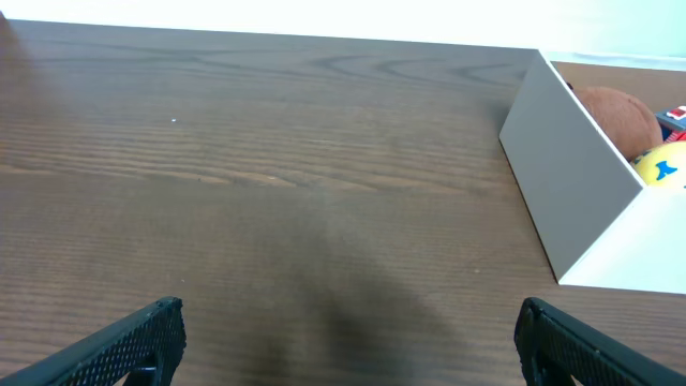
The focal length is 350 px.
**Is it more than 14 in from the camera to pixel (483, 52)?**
Yes.

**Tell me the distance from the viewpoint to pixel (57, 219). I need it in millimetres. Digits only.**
282

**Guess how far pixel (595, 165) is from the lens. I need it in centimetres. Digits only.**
22.6

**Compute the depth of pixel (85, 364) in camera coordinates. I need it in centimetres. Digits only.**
6.2

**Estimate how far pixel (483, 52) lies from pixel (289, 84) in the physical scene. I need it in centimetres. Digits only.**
32.0

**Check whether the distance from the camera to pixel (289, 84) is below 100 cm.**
Yes.

